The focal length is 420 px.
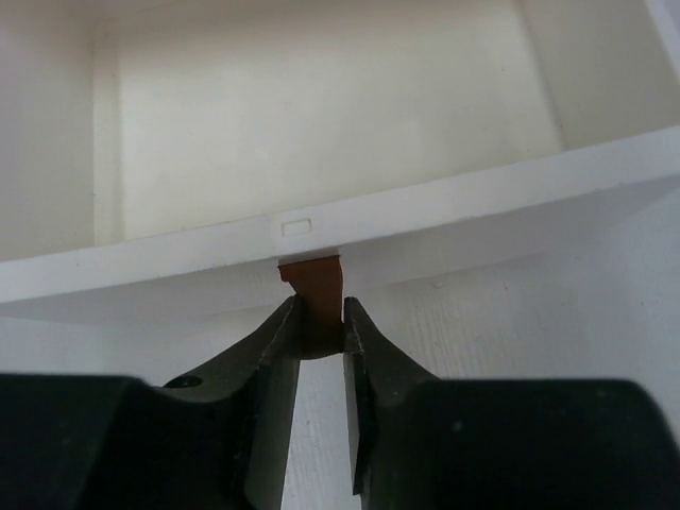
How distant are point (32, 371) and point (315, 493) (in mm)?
211

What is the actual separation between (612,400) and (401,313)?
0.229 metres

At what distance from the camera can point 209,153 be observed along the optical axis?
0.248m

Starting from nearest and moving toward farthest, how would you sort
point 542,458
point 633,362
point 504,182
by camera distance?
point 542,458, point 504,182, point 633,362

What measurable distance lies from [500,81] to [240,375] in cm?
22.7

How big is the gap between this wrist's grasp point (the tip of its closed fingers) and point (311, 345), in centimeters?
1.8

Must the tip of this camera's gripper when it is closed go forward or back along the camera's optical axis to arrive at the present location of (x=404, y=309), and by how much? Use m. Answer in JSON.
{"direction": "forward", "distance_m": 0.112}

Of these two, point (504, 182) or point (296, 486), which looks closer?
point (504, 182)

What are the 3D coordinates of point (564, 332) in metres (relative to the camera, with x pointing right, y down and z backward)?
(0.133, 0.042, -0.246)

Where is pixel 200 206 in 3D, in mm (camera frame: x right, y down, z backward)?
(-82, -32, -244)

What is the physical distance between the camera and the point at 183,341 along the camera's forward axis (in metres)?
0.275

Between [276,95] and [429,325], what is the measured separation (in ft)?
0.550

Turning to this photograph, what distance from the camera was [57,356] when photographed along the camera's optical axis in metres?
0.284

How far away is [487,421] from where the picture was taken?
3.5 cm

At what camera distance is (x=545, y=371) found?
24.2cm

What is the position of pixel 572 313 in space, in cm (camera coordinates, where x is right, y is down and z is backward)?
(13.9, 3.2, -24.8)

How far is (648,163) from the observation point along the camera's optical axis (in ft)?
0.422

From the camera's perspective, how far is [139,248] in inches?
5.32

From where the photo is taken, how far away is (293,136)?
0.244m

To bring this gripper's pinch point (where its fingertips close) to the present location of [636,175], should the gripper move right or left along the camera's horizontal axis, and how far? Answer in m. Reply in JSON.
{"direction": "right", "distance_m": 0.099}

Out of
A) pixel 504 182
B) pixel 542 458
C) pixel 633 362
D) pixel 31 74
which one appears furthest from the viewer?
pixel 633 362

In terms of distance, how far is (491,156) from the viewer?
233 millimetres

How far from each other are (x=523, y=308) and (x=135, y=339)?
0.828 ft

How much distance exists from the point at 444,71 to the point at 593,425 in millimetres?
245

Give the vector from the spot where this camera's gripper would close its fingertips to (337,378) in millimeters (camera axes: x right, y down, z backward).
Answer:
(4, 56, -107)

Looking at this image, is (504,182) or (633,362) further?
(633,362)

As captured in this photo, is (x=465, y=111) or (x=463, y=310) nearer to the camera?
(x=465, y=111)
